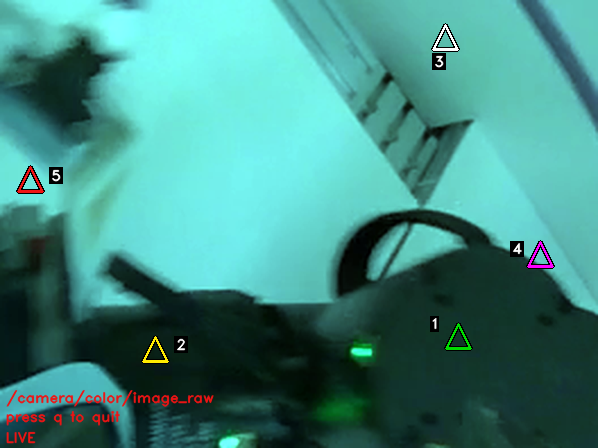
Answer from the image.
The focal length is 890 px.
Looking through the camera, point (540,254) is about 779 mm away.
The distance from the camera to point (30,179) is 479 mm.
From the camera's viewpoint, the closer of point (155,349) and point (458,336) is point (458,336).
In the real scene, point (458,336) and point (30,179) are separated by 336 mm, point to point.
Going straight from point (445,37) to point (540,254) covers 214 mm.
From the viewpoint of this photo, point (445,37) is 693 mm away.
